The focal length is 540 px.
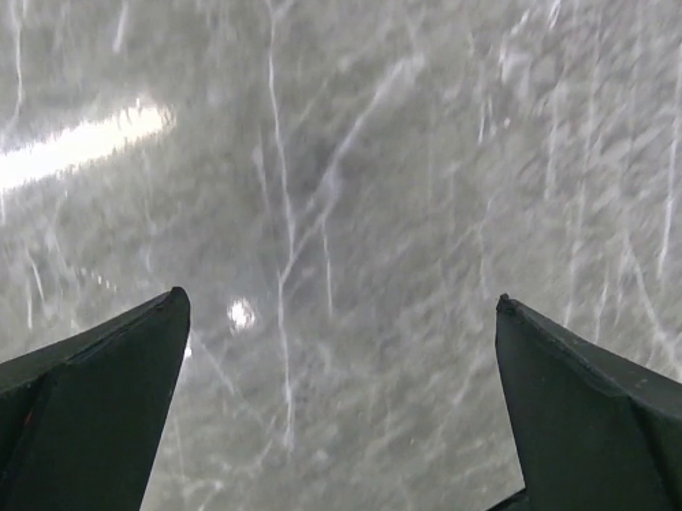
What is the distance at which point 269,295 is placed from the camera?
0.315 meters

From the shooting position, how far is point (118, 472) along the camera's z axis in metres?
0.111

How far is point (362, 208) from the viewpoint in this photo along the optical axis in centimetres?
32.1

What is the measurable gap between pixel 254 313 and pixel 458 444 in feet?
0.562

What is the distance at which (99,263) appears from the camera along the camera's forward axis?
0.946 ft

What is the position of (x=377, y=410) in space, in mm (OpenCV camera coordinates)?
(24, 100, 347)

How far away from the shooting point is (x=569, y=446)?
9.6cm

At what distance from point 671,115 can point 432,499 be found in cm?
32.0

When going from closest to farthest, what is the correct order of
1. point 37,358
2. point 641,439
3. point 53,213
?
point 641,439
point 37,358
point 53,213

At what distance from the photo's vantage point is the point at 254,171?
301mm

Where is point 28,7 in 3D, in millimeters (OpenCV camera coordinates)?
(-152, -120, 260)

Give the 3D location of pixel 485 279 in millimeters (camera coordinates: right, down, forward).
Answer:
(96, 16, 351)

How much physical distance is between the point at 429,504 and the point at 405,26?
0.314m

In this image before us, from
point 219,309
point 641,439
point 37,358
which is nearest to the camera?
point 641,439

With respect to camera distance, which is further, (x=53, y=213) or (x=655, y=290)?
(x=655, y=290)

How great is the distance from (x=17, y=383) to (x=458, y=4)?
0.311 metres

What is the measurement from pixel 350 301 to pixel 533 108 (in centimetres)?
17.2

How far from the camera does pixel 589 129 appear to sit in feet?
1.158

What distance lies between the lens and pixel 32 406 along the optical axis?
0.269 feet

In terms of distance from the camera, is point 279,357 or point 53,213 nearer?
point 53,213

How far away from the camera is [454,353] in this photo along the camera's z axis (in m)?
0.354

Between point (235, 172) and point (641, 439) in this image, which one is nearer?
point (641, 439)

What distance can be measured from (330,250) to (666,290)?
0.265 meters
